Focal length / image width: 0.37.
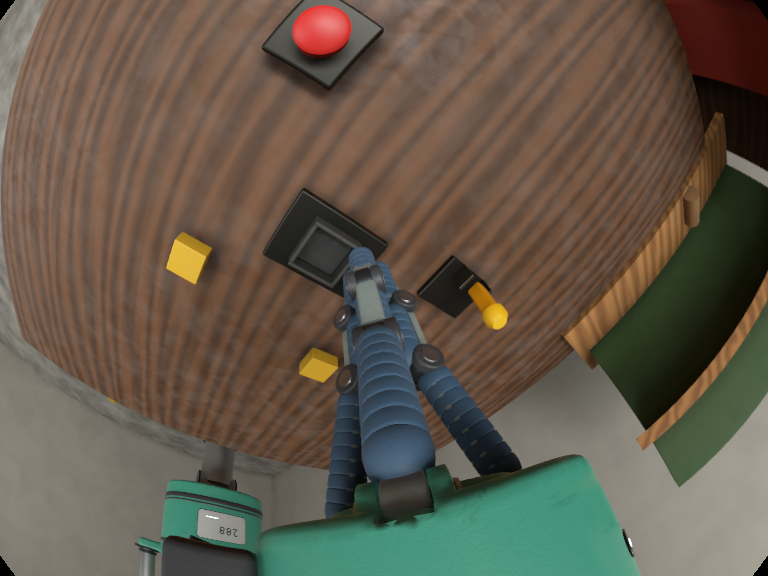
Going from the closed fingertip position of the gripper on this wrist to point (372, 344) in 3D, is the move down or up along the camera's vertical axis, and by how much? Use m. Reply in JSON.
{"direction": "down", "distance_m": 0.025}

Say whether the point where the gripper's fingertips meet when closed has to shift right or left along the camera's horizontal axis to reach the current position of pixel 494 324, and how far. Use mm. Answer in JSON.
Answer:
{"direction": "right", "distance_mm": 148}

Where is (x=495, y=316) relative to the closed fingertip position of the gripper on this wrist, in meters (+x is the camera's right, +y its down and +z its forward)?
(0.148, 0.042, 0.151)

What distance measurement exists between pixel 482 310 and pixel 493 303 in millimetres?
17

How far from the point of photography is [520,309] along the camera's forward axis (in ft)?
1.631

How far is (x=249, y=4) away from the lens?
165mm

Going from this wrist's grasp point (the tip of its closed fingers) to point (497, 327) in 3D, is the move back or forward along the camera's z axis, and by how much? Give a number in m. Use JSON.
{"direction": "forward", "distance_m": 0.159}

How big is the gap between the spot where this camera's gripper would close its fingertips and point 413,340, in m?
0.063

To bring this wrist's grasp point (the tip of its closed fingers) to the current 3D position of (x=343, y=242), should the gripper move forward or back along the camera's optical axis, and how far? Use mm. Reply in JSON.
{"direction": "forward", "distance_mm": 165}

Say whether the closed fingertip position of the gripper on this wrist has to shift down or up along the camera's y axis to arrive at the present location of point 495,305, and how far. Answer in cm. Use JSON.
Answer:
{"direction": "down", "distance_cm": 2.9}

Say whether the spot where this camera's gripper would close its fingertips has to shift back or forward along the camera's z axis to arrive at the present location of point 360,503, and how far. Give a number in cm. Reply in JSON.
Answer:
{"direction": "back", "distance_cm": 13.6}

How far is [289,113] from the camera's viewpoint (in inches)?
10.00

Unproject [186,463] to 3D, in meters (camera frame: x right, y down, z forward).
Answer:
(-2.283, 2.028, 2.246)

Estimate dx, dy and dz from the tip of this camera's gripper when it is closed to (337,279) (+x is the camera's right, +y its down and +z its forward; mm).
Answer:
(-47, -4, 173)

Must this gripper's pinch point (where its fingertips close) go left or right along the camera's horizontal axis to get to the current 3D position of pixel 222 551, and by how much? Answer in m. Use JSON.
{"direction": "left", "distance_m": 0.023}

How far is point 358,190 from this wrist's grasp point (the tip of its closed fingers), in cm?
18.3

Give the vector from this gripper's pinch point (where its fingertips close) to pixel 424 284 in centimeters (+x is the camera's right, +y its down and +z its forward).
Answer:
(7.1, 0.2, 23.9)

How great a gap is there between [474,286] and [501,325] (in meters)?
0.071

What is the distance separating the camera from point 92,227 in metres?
0.252

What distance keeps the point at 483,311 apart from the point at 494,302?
1.9 cm
